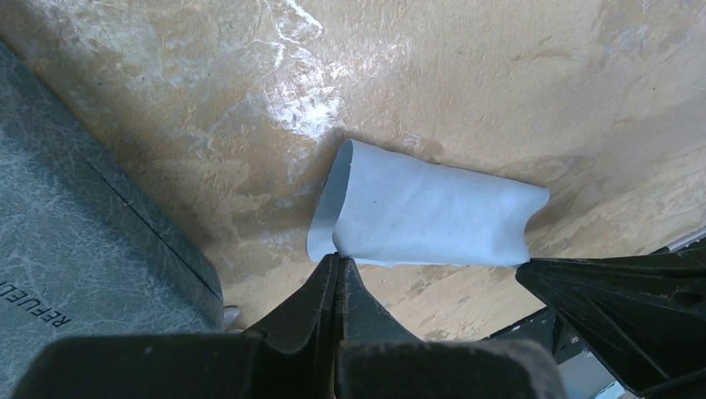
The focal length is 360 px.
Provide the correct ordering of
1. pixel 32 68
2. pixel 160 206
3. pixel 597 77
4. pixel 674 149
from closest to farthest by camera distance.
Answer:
pixel 32 68
pixel 160 206
pixel 597 77
pixel 674 149

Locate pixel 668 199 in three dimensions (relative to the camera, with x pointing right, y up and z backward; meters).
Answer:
(0.251, 0.003, -0.287)

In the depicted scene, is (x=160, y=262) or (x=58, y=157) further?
(x=160, y=262)

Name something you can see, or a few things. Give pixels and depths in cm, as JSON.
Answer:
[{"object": "closed grey-blue case", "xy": [75, 224], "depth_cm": 9.1}]

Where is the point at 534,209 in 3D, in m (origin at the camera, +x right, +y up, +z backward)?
(0.102, -0.004, -0.207)

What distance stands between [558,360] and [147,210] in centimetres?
41.9

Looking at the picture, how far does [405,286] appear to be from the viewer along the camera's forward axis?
0.22 meters

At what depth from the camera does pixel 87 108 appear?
0.11m

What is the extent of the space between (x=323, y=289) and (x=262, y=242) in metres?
0.07

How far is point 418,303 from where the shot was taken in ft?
0.78

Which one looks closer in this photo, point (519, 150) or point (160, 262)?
point (160, 262)

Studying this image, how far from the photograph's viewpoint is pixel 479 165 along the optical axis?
0.18 meters

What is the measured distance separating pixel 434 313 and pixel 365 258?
0.12 metres

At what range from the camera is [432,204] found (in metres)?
0.17

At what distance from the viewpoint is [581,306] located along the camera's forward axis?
194 millimetres

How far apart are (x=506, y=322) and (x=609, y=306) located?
131mm

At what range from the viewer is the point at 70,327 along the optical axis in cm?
10.8

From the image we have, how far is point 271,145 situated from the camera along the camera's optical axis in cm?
13.6
